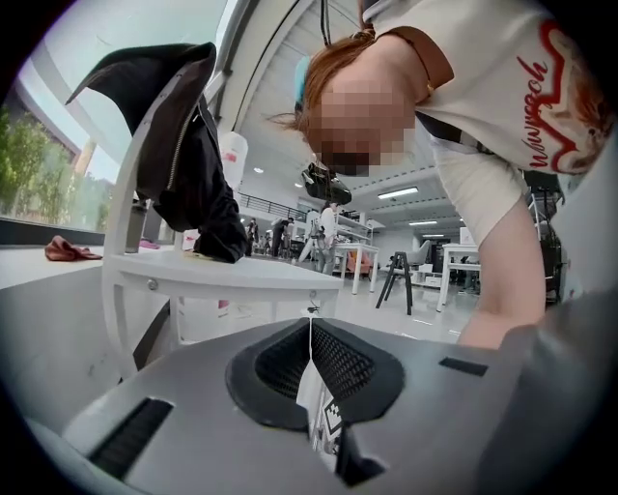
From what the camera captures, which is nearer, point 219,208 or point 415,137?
point 219,208

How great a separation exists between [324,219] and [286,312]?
5.963ft

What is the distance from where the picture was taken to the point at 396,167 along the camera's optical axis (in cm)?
328.4

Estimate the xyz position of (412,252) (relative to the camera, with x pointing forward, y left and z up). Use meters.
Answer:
(1.335, -1.071, -0.099)

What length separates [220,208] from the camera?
1.074 feet

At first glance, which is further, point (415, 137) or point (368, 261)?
point (368, 261)

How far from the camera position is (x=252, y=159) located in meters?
3.786

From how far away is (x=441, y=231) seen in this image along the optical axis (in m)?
5.236

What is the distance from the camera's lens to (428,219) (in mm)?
5294

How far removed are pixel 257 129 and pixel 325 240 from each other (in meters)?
2.887

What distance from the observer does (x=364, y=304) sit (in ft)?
5.423

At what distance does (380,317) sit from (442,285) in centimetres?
111.2

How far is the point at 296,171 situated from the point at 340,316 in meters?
4.395

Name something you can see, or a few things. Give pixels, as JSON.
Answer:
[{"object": "jacket-draped white chair", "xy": [184, 146]}]

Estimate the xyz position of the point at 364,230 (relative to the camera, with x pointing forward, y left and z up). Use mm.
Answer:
(5664, -2186, 524)

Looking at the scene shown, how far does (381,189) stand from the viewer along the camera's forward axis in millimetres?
4285

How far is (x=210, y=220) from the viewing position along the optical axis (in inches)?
12.76

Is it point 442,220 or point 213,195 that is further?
point 442,220
